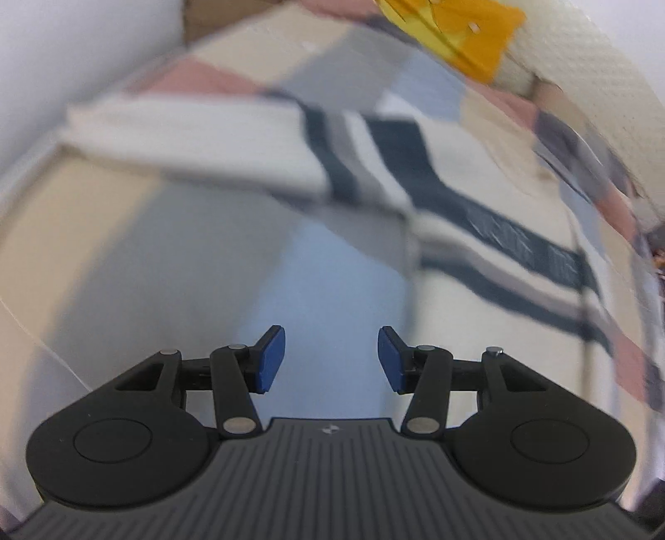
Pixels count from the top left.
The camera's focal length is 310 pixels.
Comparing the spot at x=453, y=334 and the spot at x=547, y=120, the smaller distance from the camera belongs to the spot at x=453, y=334.
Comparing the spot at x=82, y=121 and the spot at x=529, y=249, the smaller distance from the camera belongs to the spot at x=82, y=121.
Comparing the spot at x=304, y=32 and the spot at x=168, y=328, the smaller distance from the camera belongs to the spot at x=168, y=328.
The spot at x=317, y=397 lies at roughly 9.9 inches from the camera.
